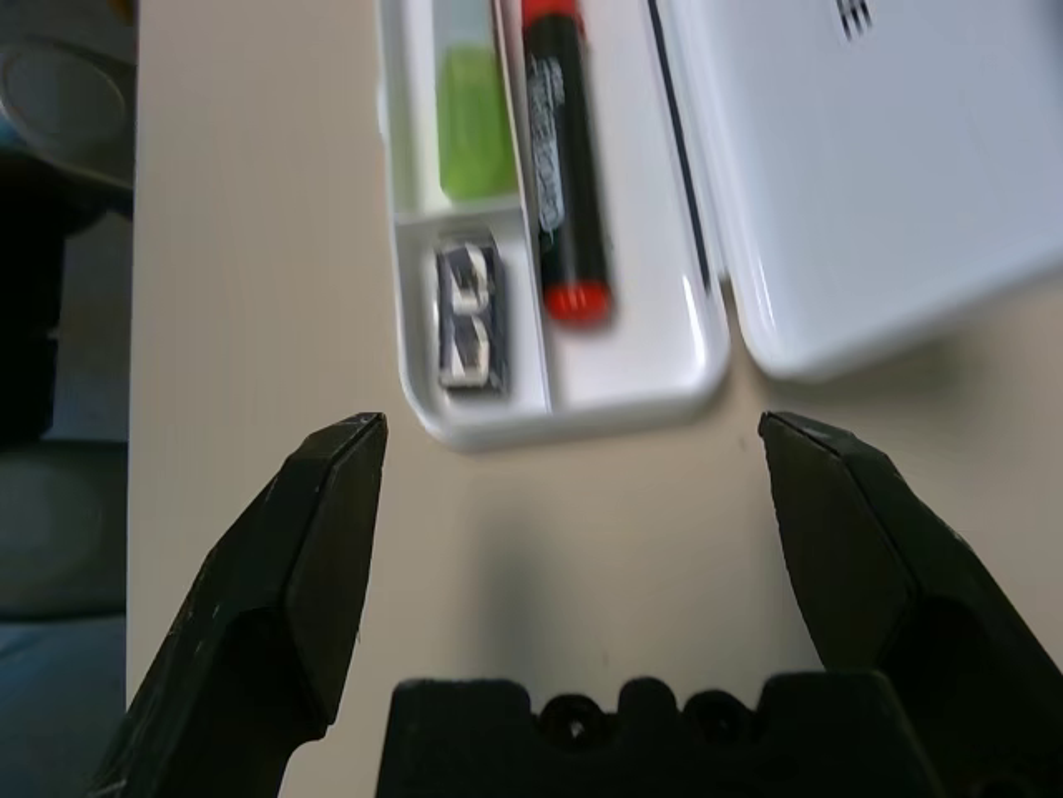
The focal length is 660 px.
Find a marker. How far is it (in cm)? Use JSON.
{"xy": [577, 295], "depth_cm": 17.0}
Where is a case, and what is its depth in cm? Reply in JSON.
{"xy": [851, 158], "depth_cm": 13.8}
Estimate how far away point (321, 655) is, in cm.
8.6
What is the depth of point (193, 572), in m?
0.173
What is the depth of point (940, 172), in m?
0.119
